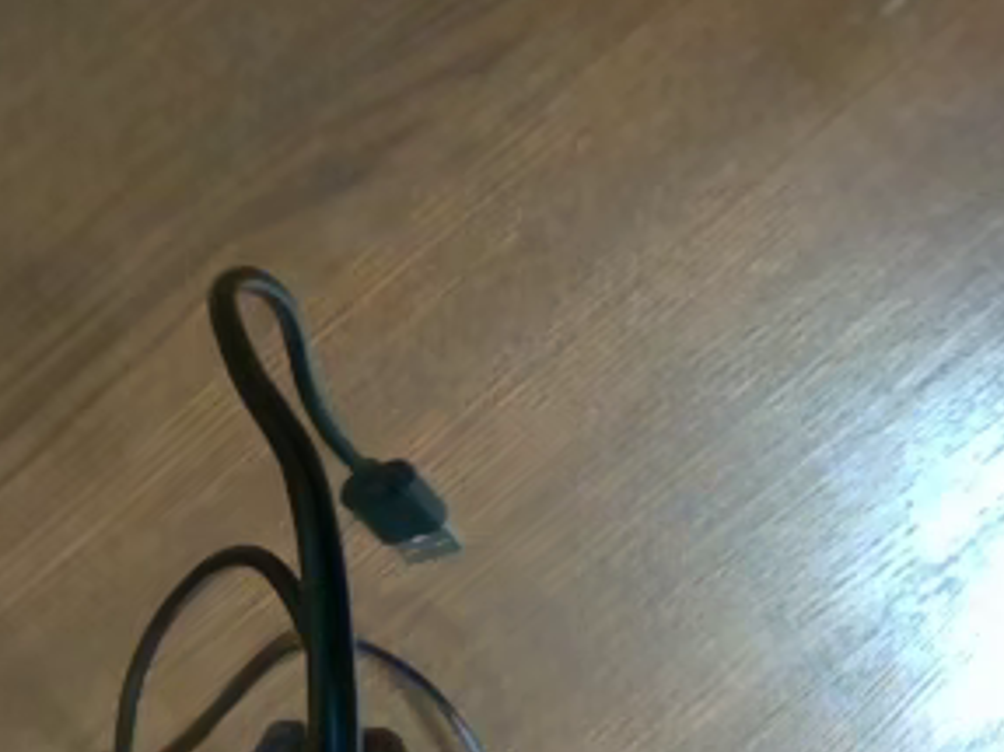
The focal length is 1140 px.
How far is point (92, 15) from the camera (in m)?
0.33
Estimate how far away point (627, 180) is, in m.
0.33
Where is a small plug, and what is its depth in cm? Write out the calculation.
Location: (390, 494)
Edges: (361, 469), (447, 555)
Apparent size = √((447 - 361)² + (555 - 469)²) = 122 px
Physical size ≈ 3.6 cm
Depth = focal length · physical size / apparent size = 1140 · 3.6 / 122 = 33.6 cm
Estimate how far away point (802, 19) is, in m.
0.33
